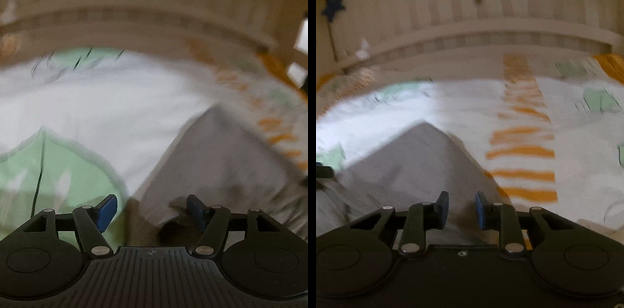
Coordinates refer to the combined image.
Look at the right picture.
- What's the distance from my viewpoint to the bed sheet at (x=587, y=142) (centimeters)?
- approx. 22.2cm
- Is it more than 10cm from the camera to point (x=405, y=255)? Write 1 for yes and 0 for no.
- 0
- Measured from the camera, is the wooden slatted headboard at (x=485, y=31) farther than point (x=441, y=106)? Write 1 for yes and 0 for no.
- 1
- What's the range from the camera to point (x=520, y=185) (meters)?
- approx. 0.192m
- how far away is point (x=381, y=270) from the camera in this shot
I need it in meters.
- approx. 0.041m
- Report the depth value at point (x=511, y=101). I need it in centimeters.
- approx. 35.4cm
